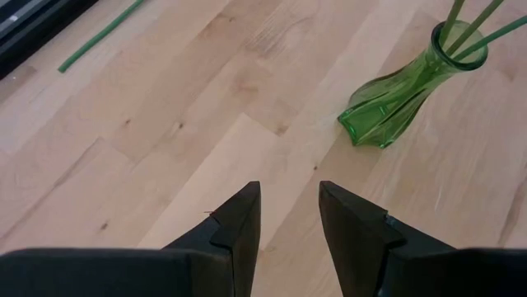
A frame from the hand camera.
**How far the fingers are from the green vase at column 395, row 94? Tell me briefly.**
The distance separating the green vase at column 395, row 94 from the fingertips is 160 millimeters.

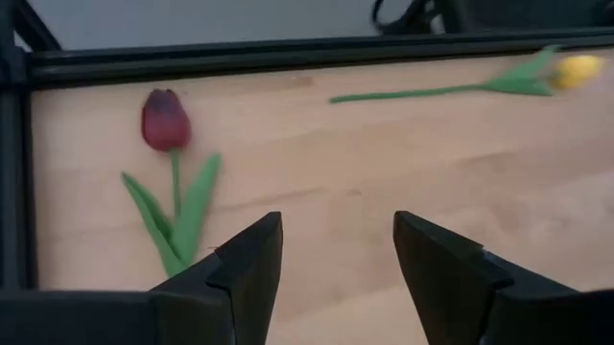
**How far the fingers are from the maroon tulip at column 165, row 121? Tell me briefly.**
The distance separating the maroon tulip at column 165, row 121 from the fingertips is 175 millimeters.

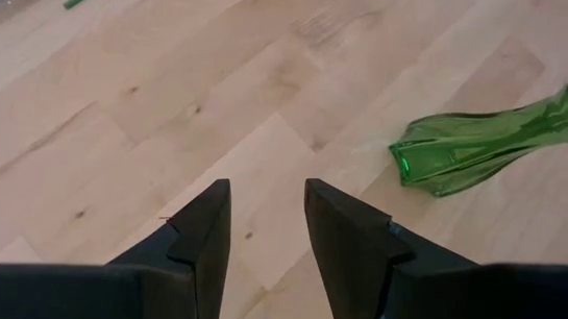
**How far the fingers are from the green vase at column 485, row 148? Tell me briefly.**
The distance separating the green vase at column 485, row 148 from the fingertips is 188 millimeters.

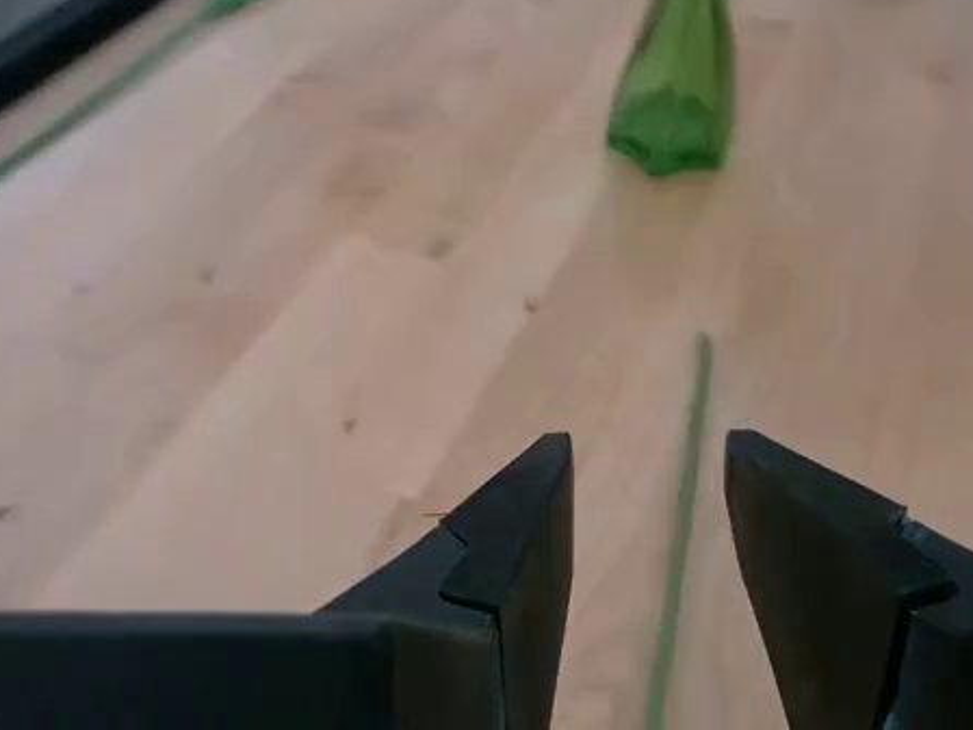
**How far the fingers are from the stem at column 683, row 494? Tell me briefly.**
The distance separating the stem at column 683, row 494 from the fingertips is 146 millimeters.

